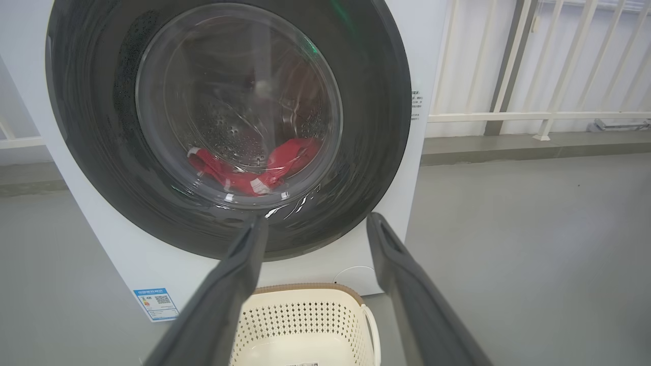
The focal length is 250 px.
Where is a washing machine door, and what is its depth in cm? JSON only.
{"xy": [374, 102], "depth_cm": 37.2}
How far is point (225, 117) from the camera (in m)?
0.41
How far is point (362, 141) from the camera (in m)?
0.41
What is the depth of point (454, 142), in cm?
137.0
